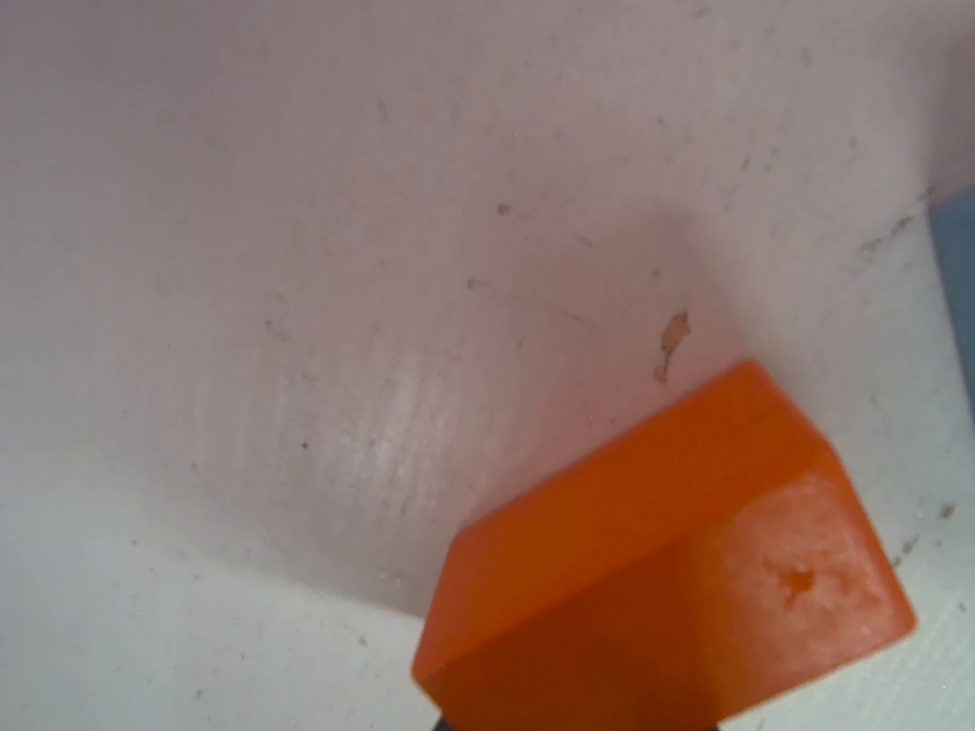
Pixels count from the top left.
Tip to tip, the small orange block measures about 0.060 meters.
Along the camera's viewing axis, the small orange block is 0.072 meters out.
